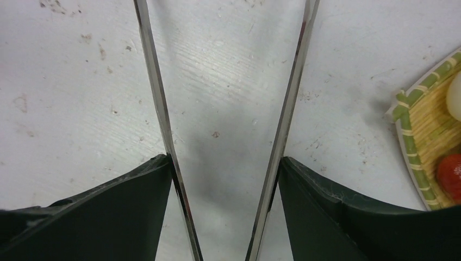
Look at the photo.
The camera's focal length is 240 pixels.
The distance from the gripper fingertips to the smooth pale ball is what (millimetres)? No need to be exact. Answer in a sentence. I'd put it at 162 mm.
